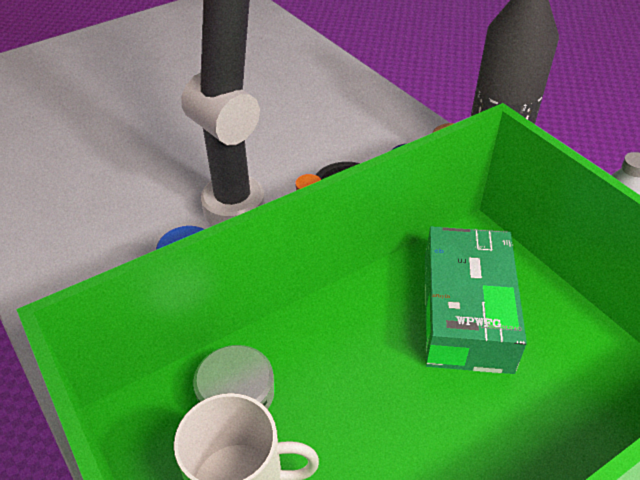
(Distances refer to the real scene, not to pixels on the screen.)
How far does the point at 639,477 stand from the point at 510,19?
521mm

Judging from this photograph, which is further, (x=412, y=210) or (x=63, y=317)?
(x=412, y=210)

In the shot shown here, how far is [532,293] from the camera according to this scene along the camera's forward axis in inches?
31.74

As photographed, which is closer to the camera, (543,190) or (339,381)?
(339,381)

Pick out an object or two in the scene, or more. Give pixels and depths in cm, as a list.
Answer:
- mug (235, 443): 66.0 cm

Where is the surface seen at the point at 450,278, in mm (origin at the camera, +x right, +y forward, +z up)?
(151, 744, -45)

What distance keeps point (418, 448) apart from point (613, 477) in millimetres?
228

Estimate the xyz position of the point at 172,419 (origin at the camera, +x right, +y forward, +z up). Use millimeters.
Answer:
(-158, 688, -192)

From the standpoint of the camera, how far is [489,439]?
0.669 metres

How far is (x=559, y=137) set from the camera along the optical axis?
208.8cm

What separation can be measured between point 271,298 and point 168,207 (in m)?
0.254

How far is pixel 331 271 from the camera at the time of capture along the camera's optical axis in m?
0.803

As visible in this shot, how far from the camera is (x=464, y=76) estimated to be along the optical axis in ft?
7.705

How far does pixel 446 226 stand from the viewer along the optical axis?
891mm

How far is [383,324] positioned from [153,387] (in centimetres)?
27.5

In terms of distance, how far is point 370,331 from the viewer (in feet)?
2.516

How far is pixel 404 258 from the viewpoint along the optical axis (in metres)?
0.849

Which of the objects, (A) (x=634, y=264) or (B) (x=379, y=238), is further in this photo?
(B) (x=379, y=238)
